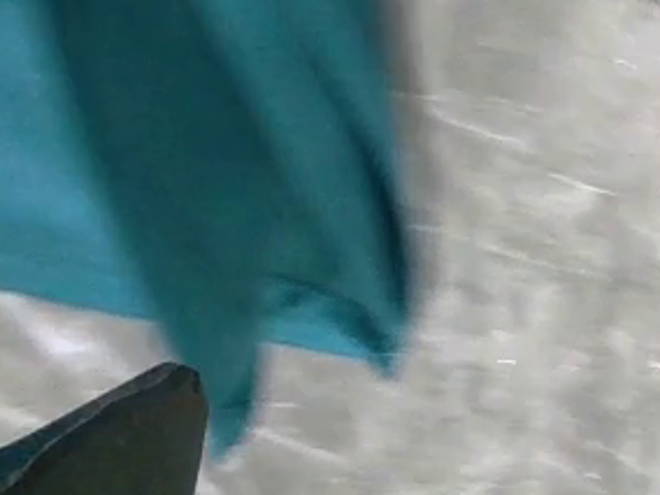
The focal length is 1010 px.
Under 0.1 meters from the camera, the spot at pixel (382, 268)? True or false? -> false
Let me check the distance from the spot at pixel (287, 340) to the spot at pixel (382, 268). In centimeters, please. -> about 3.3 centimeters
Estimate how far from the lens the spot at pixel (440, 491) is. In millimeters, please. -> about 291 millimeters
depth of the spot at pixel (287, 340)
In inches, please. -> about 10.6 inches
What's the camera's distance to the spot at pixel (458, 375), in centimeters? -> about 27.4 centimeters
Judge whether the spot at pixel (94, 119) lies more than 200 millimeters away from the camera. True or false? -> true
